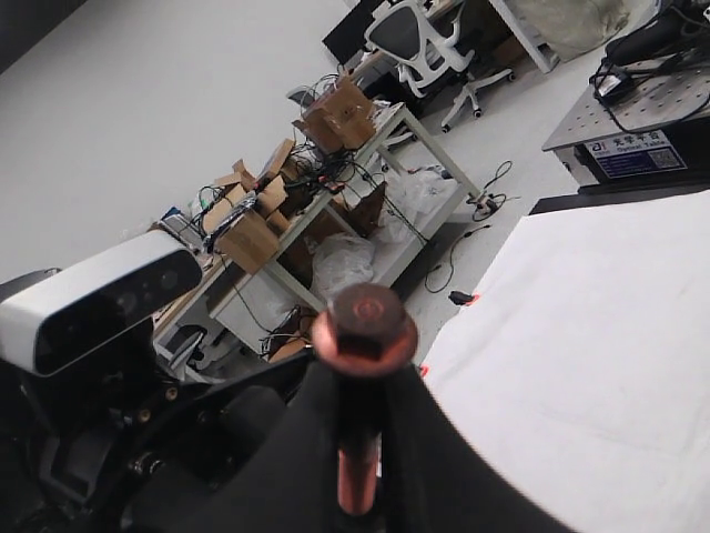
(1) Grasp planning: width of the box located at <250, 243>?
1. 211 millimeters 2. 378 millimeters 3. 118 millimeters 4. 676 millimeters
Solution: 1
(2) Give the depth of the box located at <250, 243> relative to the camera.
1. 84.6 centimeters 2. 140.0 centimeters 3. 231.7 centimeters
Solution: 3
